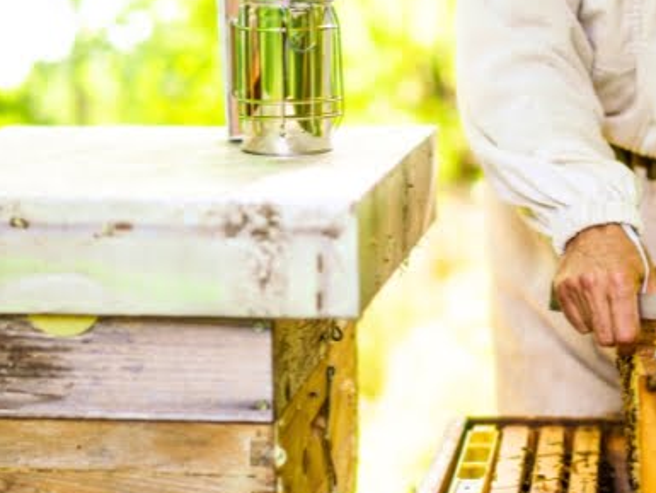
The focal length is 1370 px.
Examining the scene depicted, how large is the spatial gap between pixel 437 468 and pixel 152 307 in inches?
19.0

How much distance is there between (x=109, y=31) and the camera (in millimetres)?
4385

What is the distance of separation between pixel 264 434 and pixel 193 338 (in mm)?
120

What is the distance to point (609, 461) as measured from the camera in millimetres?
1754

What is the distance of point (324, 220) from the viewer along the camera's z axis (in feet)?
4.36

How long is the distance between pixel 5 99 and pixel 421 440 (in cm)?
159

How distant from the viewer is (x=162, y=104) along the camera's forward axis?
16.3 feet

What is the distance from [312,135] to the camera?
168 cm

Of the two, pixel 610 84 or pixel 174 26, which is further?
pixel 174 26

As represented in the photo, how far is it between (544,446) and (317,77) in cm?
56

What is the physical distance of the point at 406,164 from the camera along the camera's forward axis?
1706mm

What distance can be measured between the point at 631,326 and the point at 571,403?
0.56 m

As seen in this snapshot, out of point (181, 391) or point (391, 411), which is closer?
point (181, 391)

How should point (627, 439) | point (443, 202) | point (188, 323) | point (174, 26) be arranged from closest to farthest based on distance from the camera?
point (188, 323), point (627, 439), point (174, 26), point (443, 202)

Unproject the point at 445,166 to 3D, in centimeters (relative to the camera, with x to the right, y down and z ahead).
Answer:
(65, -44, 752)

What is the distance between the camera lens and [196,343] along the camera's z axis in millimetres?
1394

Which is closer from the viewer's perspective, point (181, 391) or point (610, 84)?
point (181, 391)

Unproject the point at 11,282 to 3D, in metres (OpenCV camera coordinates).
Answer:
(-0.32, 0.04, 1.40)

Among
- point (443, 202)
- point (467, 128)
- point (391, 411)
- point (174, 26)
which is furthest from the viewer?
point (443, 202)

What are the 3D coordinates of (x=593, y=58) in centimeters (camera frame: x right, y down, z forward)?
(39, -27, 197)

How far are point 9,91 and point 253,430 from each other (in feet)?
9.91

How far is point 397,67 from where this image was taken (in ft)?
20.0

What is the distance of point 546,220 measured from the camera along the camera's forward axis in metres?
1.80
